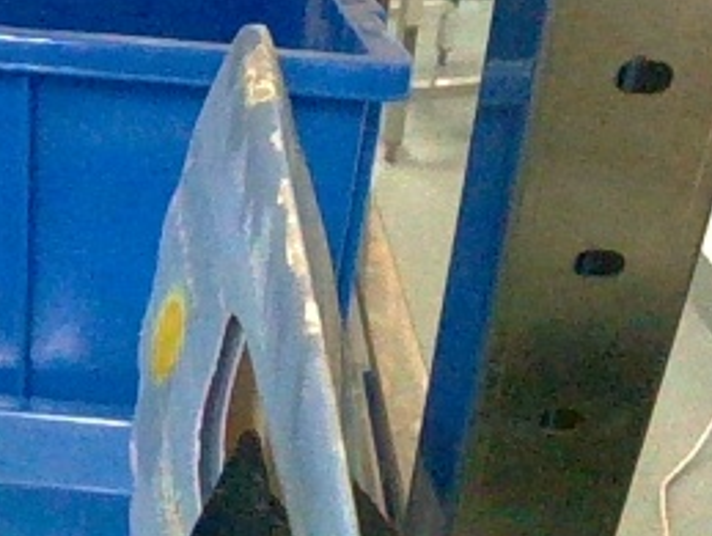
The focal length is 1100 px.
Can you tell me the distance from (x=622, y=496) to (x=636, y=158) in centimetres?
10.8

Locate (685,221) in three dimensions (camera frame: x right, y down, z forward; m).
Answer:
(0.080, -0.012, 0.287)

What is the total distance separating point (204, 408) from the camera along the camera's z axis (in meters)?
0.132

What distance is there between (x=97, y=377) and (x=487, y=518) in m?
0.174

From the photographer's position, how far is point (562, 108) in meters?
0.269

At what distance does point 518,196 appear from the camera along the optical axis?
0.921 feet

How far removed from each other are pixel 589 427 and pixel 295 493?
24.4 cm

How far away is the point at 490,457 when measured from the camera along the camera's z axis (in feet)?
1.064

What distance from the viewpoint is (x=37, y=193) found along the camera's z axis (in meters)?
0.400

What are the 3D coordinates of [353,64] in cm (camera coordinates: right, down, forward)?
(-0.1, -7.2, 39.1)

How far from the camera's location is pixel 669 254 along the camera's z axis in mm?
292

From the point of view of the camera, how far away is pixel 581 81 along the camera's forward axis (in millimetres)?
266

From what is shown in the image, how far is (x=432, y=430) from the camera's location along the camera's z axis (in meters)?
0.358

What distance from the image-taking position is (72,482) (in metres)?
0.443

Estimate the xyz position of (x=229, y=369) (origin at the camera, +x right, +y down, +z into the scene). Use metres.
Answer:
(-0.014, 0.011, 0.123)
